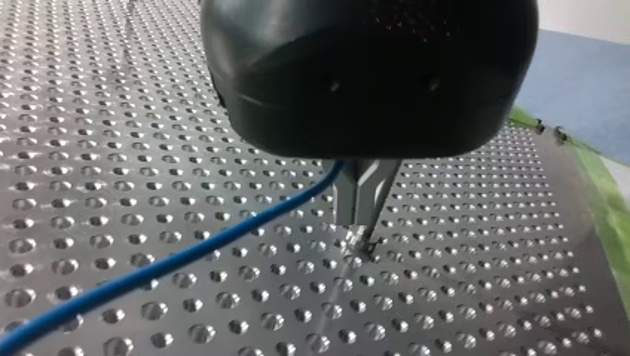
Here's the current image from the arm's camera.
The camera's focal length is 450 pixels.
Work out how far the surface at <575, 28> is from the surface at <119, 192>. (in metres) 1.075 metres
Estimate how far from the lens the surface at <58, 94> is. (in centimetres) 29.2 centimetres
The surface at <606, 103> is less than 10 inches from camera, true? No
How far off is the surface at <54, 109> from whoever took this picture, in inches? 10.9 inches
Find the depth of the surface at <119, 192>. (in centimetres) 22.5 centimetres
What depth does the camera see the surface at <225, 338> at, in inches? 6.6 inches
